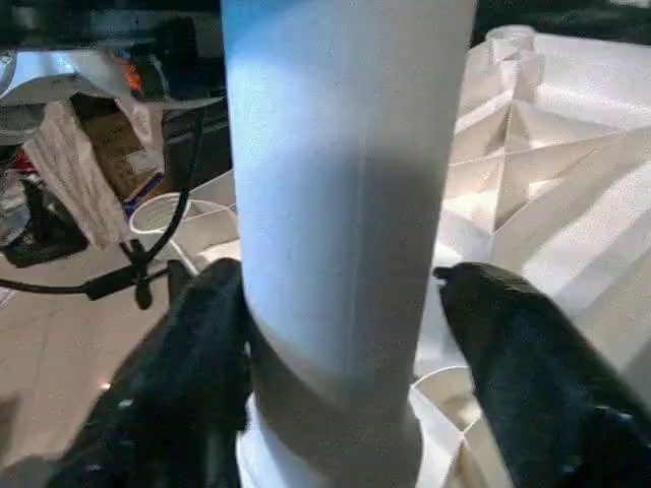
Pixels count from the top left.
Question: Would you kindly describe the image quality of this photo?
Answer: The photo is somewhat grainy and soft, with strong shadows across the bright surfaces.

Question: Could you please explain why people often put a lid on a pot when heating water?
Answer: A lid keeps heat and steam in, so the water boils sooner.

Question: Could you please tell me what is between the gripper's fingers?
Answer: A white cylindrical post

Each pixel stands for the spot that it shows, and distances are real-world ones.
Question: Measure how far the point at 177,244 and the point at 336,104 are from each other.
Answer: Looks like 0.328 m.

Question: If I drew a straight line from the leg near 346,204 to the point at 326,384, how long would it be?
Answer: I get 0.037 m.

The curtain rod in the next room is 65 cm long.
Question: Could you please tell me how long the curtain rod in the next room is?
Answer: The curtain rod is 65 cm long.

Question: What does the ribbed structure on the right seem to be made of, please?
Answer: It seems to be made of white molded plastic.

